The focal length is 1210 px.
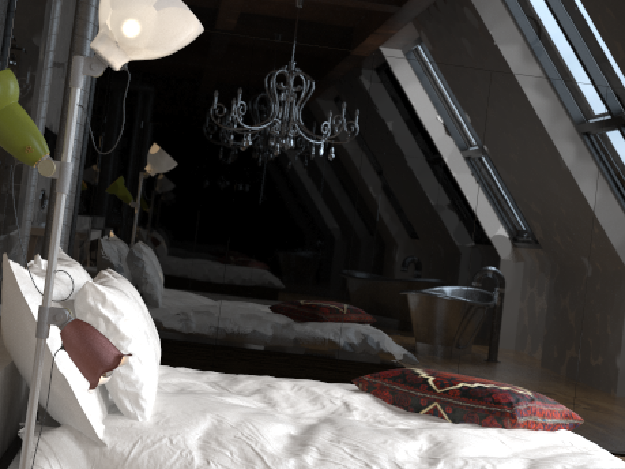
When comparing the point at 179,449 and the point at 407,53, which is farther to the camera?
the point at 407,53

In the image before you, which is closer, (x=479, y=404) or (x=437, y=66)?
(x=479, y=404)

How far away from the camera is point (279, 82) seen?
21.3ft

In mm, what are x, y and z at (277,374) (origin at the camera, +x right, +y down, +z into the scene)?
(-191, 742, 6517)

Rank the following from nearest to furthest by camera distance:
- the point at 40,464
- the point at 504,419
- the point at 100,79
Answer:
the point at 40,464, the point at 504,419, the point at 100,79

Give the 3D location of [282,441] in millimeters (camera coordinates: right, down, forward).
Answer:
(-88, 593, 3538)

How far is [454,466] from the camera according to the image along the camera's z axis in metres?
3.47

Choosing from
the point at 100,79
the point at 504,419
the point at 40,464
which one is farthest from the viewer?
the point at 100,79

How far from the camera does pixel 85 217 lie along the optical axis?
639cm

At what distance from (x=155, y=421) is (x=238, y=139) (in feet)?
10.7

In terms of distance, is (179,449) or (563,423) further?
(563,423)

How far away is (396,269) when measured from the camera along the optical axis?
6.59m

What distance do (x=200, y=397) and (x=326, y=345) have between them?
112 inches

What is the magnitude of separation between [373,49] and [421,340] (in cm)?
160

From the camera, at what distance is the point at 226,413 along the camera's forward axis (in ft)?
11.7

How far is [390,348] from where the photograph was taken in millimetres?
6592

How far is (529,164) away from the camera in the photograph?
6668 millimetres

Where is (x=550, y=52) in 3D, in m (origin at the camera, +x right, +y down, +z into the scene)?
(1.32, -1.01, 6.68)

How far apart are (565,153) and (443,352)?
1288mm

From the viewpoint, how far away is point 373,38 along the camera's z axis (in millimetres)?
6557

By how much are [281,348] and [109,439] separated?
3.26 m

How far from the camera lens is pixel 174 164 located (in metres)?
6.44

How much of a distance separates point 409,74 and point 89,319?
359 cm
